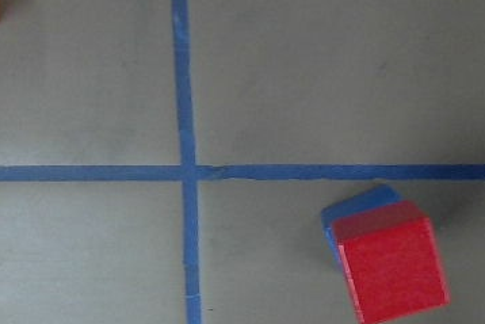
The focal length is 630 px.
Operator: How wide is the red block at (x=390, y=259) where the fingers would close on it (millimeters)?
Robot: That'd be about 49mm.
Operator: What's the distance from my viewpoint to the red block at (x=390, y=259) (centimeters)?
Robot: 32.4cm, roughly.
